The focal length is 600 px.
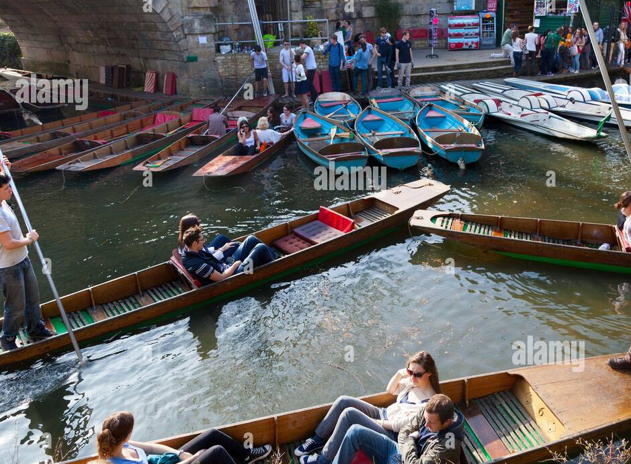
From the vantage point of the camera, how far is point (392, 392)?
18.5 feet

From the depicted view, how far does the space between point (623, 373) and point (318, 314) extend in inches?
152

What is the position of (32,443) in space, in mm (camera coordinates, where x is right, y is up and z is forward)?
(-2851, -2136, 6368)

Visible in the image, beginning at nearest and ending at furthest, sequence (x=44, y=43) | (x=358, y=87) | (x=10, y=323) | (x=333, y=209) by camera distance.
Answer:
(x=10, y=323), (x=333, y=209), (x=358, y=87), (x=44, y=43)

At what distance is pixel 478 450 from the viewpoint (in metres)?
5.40

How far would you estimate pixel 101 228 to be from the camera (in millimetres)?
11480

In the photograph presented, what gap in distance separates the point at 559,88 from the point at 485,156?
523cm

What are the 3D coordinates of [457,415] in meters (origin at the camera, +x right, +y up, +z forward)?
(1.15, -1.49, 4.88)

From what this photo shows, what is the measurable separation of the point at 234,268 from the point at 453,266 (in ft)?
11.1

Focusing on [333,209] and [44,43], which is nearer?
[333,209]

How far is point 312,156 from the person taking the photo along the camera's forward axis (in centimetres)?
1344

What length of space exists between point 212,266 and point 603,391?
4978mm

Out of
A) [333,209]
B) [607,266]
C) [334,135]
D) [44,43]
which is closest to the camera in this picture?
[607,266]

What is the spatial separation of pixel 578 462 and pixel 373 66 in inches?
605

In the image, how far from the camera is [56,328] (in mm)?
7773

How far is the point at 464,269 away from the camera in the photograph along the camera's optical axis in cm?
926

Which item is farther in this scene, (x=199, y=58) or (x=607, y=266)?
(x=199, y=58)

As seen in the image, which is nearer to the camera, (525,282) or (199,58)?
(525,282)

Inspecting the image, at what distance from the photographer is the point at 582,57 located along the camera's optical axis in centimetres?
2084

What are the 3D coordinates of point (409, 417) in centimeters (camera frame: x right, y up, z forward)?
(80, -156, 511)

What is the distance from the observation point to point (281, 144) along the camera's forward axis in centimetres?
1497

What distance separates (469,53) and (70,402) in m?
20.1

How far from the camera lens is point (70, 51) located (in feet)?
84.5
